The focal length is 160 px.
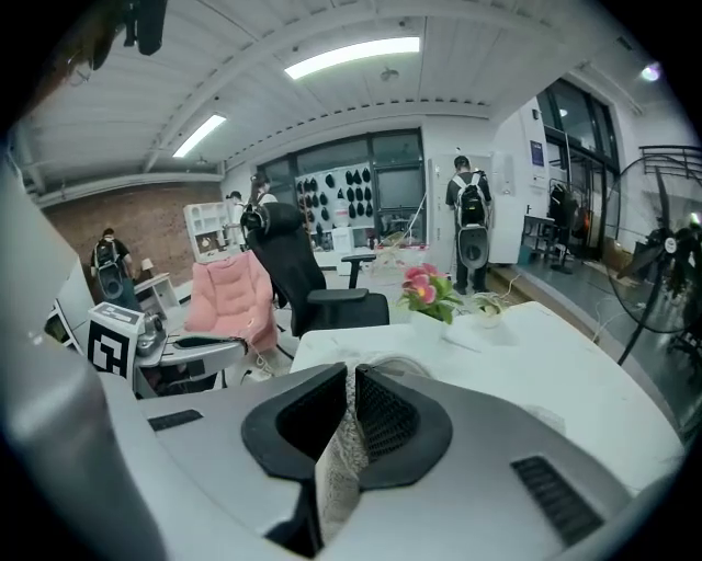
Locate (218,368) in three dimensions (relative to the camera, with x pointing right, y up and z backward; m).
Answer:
(-0.158, -0.100, -0.153)

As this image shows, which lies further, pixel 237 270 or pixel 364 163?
pixel 364 163

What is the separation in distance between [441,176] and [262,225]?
92.69 inches

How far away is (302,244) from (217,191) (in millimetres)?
4134

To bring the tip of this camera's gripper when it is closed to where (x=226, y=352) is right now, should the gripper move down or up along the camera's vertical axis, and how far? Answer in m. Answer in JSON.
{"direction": "down", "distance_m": 0.028}

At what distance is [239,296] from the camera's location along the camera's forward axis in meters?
1.231

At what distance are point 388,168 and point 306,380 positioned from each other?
11.227 feet

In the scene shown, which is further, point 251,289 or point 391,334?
point 251,289

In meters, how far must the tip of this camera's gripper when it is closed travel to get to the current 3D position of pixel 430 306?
0.215

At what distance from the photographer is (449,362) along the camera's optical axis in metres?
0.256

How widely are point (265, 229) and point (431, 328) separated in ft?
2.555

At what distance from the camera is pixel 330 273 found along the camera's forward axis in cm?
319.9

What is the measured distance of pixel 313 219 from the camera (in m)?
3.355

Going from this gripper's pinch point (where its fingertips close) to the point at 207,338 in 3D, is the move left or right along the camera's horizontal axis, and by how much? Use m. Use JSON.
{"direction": "left", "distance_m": 0.189}

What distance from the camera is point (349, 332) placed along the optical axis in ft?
1.194

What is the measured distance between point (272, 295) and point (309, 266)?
34.6 cm

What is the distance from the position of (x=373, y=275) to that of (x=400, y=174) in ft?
6.304

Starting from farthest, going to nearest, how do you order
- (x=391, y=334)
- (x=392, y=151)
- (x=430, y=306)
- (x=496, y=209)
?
(x=392, y=151)
(x=496, y=209)
(x=391, y=334)
(x=430, y=306)

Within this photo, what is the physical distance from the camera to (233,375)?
3.477 feet

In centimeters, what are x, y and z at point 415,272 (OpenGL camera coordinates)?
(11.5, 2.3, -29.2)

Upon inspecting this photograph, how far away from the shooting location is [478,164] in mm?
1667

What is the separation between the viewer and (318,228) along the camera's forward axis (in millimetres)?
3410

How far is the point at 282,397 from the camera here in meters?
0.067

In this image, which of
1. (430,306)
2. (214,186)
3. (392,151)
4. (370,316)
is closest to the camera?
(430,306)

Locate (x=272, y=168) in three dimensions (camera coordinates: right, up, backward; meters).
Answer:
(-1.802, 2.641, -3.093)

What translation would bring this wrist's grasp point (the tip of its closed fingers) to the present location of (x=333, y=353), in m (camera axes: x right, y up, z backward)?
(-0.028, -0.081, -0.201)

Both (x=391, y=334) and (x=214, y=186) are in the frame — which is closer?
(x=391, y=334)
